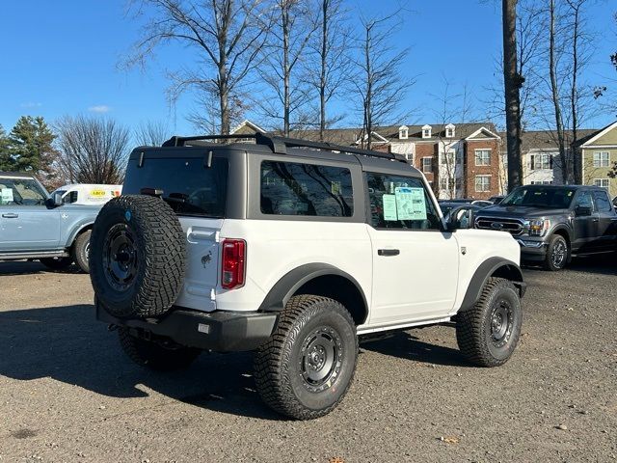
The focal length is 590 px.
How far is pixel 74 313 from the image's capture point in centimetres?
797

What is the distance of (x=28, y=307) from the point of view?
847cm

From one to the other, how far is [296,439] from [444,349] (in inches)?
119

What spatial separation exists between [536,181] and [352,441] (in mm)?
67246

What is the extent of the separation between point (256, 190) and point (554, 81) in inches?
1002

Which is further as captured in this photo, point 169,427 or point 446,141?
point 446,141

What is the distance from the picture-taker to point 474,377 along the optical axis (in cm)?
543

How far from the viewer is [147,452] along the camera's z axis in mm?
3666

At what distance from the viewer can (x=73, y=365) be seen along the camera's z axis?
5.57 meters

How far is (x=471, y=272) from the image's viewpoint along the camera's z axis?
5.68 m

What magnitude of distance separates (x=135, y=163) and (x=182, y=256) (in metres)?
1.29

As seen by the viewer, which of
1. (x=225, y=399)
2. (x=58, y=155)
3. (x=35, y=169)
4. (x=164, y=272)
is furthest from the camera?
(x=35, y=169)

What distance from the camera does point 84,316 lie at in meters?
7.80

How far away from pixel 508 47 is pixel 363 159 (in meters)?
13.1

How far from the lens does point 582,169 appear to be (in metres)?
52.5

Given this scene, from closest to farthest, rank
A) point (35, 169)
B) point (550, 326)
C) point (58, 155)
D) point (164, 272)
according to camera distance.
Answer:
point (164, 272) → point (550, 326) → point (58, 155) → point (35, 169)

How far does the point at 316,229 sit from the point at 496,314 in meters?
2.54

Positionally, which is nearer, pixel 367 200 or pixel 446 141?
pixel 367 200

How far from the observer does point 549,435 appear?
161 inches

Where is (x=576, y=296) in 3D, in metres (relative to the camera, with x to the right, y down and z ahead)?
(4.51, 1.09, 9.84)

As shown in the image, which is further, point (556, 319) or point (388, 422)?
point (556, 319)

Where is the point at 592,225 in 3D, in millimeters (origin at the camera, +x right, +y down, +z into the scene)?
(6542, -144, 13500)

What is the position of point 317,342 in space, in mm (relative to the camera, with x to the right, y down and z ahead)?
(67, 816, 4293)
